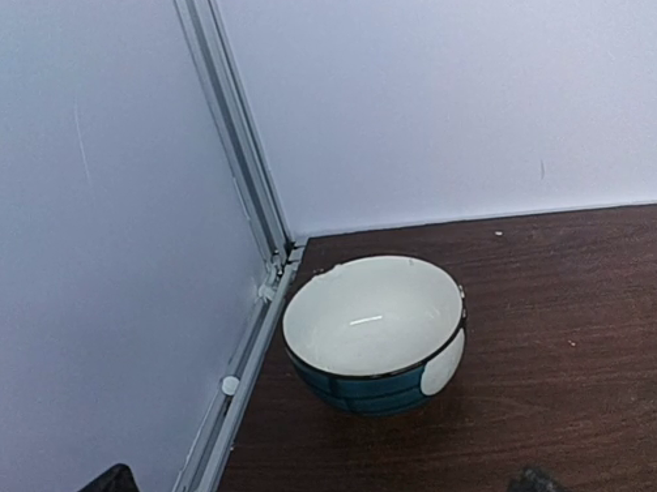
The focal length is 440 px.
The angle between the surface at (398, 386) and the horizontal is 89 degrees.
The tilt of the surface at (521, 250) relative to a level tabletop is 0 degrees.
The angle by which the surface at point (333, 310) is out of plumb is 27 degrees.
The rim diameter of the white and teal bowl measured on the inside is 10.6 cm.
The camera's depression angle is 30 degrees.
